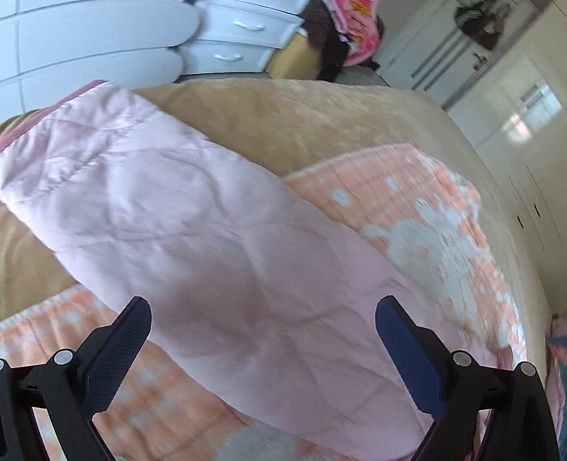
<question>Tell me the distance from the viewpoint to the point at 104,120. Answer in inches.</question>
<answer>7.4 inches</answer>
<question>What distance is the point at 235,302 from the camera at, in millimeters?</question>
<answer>161 millimeters</answer>
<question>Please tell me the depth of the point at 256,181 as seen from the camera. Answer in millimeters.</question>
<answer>217 millimeters</answer>
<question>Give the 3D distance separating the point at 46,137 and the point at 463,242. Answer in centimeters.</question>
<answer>64.9 centimeters</answer>
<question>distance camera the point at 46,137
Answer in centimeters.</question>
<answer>15.3 centimeters</answer>
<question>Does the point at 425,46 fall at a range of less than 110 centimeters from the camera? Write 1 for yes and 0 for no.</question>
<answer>0</answer>
